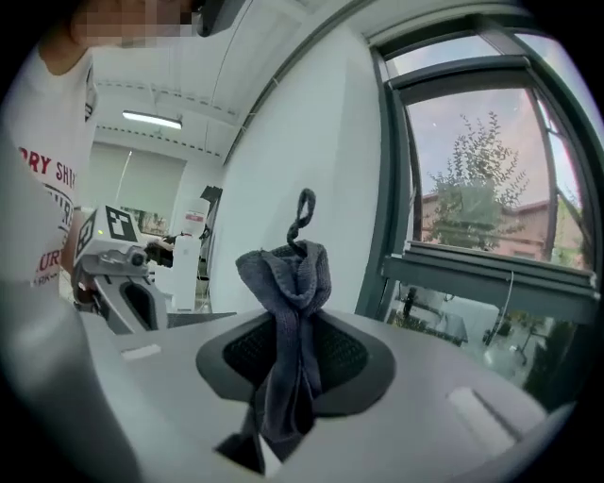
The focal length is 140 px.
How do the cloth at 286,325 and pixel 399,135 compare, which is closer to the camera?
the cloth at 286,325
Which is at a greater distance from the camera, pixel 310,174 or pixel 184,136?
pixel 184,136
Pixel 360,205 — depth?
about 36.6 cm
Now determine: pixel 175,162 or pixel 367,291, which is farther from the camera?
pixel 175,162
